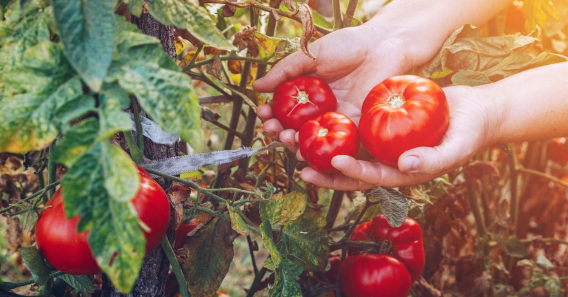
> what depth is the green leaf at 107,209 at
37.5 cm
> Depth to the large ripe tomato at 77,243, please.
45.3 cm
> The point at 557,124 — depth?
67.6 cm
> What's the 3D distance the point at 422,116 to the large ripe tomato at 77,243?
35.3 cm
> Is the point at 434,131 less than 100 cm from the camera? (Y/N)
Y
> At what distance from the camera does the point at 372,136 appear?
62.8 cm
